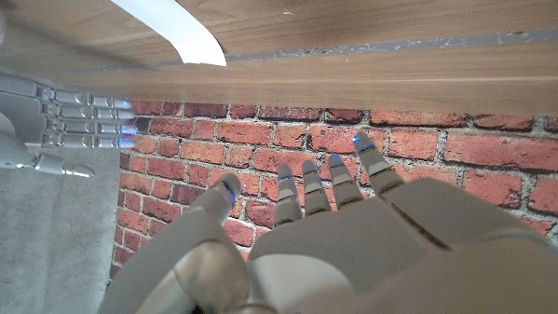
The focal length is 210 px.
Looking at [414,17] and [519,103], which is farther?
[519,103]

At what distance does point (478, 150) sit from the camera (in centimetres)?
41.9

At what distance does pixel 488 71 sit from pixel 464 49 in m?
0.072

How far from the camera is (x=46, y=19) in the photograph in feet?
0.947

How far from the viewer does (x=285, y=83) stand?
0.399 metres

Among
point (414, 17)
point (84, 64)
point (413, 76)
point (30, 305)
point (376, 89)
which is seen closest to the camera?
point (414, 17)

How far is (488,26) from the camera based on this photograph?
192 mm

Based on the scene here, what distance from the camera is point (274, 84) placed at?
1.354ft

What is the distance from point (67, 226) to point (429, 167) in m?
1.076

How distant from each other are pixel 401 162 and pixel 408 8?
347 mm

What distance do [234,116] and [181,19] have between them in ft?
1.315

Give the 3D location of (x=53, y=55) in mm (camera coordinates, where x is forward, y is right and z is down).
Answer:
(430, -474, -196)

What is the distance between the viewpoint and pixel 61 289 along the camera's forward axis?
687mm

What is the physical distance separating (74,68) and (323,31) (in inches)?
24.48

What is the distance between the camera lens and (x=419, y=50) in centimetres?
24.2

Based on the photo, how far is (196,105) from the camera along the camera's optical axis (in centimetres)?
70.6

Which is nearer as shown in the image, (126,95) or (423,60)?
(423,60)

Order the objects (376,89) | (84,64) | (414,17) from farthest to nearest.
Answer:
(84,64)
(376,89)
(414,17)

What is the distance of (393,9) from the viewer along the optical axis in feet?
0.618

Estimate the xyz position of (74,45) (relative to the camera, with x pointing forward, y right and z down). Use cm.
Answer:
(36.5, -36.5, -18.3)

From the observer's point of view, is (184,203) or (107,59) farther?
(184,203)

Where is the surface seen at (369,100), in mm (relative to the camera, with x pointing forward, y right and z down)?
(431, 185, -107)

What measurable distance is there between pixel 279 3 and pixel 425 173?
0.432 meters
